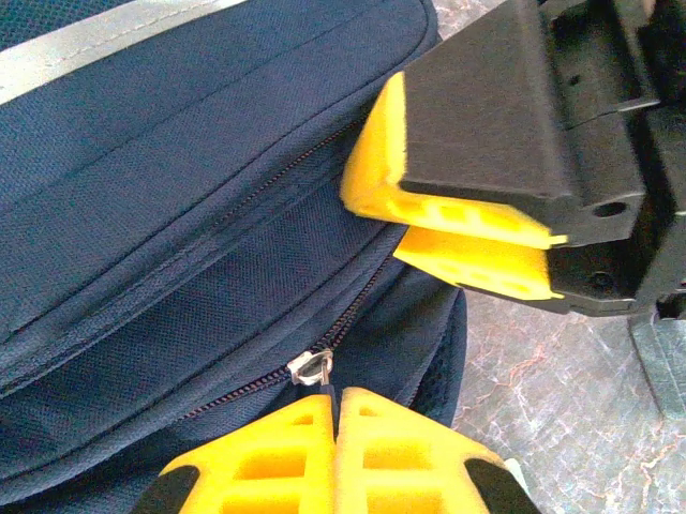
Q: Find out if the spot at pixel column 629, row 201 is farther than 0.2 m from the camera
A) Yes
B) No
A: B
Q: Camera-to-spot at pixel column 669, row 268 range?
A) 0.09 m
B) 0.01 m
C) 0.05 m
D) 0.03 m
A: A
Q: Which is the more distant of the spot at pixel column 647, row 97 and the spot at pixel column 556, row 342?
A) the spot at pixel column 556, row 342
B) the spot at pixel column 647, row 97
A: A
